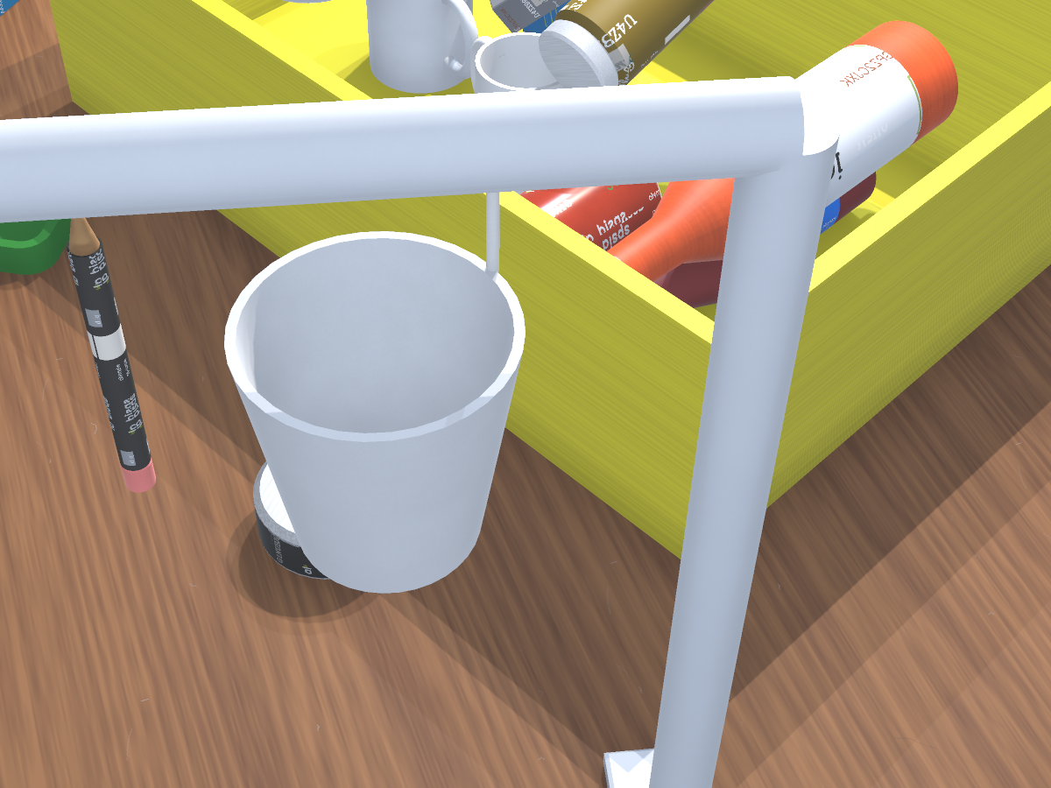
the cup at column 379, row 371 z distance from camera ... 494 millimeters
farther from viewpoint the jar at column 611, row 38 vs the mug at column 420, row 43 ... The mug
the cup at column 379, row 371_width ... 75 millimeters
